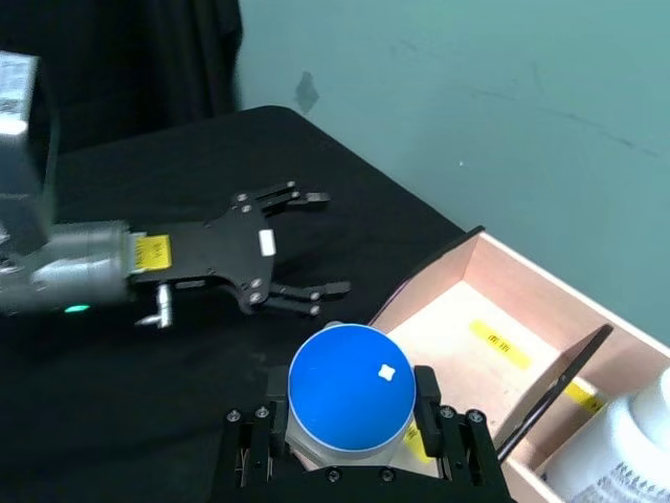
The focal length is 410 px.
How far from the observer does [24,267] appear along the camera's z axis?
0.784ft

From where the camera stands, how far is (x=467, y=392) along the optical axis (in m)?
0.28

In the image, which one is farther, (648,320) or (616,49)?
(648,320)

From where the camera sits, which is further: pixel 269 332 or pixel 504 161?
pixel 504 161

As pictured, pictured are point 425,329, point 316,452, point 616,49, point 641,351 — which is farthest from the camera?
point 616,49

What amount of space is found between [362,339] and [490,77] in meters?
0.38

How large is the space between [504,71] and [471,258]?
22.0cm

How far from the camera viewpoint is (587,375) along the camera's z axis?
0.29m

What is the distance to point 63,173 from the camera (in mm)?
584

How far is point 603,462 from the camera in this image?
19.5 cm

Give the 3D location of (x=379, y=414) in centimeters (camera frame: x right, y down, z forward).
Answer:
(1.8, 6.1, 15.4)

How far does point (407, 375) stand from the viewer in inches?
6.37

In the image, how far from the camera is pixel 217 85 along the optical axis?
86.6 cm

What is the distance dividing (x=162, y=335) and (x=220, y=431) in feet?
0.38

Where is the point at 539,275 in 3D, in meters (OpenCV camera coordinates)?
(0.148, 0.017, 0.293)

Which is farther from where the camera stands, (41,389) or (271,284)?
(41,389)

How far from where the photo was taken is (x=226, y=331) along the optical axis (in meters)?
0.41

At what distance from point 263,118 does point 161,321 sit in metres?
0.56

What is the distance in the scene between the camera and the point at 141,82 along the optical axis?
2.826 ft

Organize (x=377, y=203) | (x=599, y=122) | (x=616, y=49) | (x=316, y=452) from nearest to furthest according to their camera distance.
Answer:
(x=316, y=452) → (x=616, y=49) → (x=599, y=122) → (x=377, y=203)

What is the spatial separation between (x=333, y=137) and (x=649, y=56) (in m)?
0.46

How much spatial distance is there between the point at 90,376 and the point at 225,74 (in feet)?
2.31

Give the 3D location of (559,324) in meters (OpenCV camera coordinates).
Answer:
(0.164, 0.052, 0.295)
